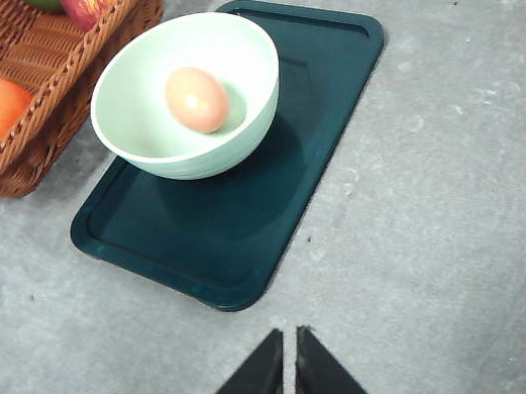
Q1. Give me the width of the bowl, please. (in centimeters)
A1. Just about 12.4cm.

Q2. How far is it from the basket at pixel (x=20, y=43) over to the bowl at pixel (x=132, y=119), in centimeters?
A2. The distance is about 22.5cm.

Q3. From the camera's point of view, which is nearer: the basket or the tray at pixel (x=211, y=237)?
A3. Pretty sure it's the tray.

